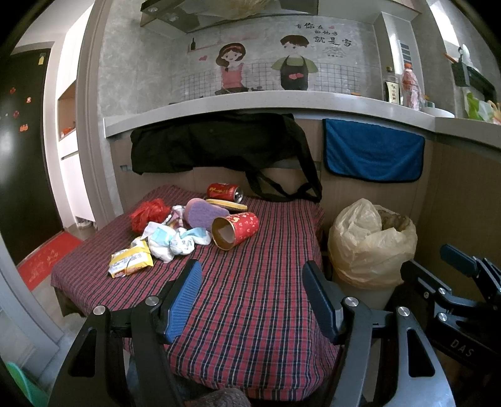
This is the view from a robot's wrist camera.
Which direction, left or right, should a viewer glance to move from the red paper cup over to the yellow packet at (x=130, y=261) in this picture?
Left.

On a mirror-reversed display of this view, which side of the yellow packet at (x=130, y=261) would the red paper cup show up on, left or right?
Left.

